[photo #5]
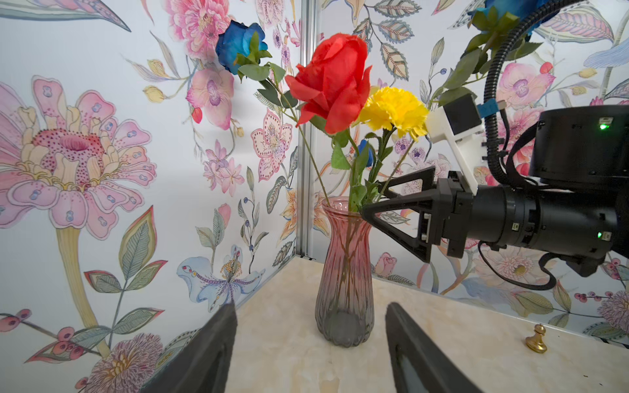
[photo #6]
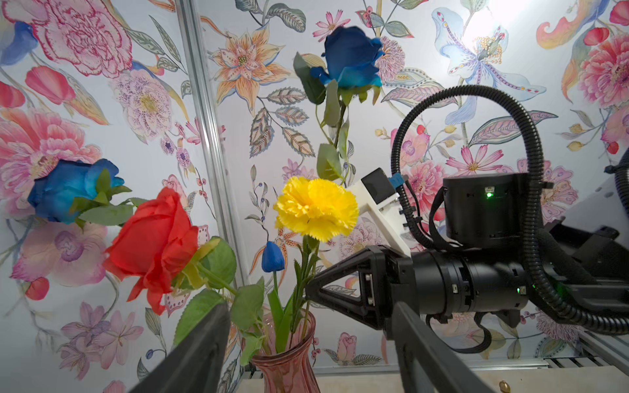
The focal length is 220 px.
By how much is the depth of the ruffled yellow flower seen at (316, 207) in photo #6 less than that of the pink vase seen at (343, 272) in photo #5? 16.5 cm
